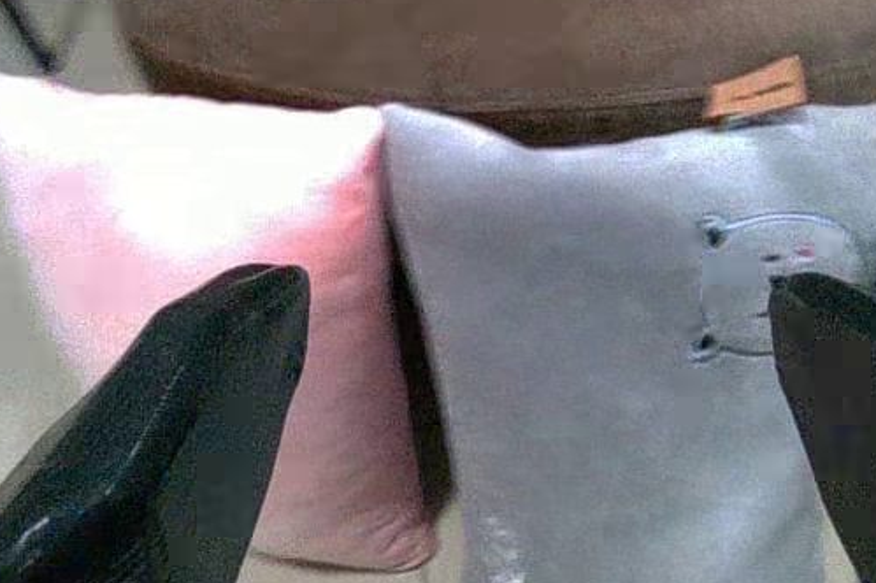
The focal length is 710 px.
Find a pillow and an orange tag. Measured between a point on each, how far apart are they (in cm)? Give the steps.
Pillow: pixel (639, 490), depth ≈ 36.9 cm
Orange tag: pixel (771, 88), depth ≈ 35.7 cm
Gap in the image plane ≈ 21.6 cm
Depth gap = 36.9 - 35.7 = 1.2 cm
Straight-line distance = √(gap in the image plane² + depth gap²) = √(21.6² + 1.2²) = 21.6 cm
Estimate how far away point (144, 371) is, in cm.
6.8
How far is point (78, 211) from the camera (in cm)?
38.5
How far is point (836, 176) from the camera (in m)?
0.325
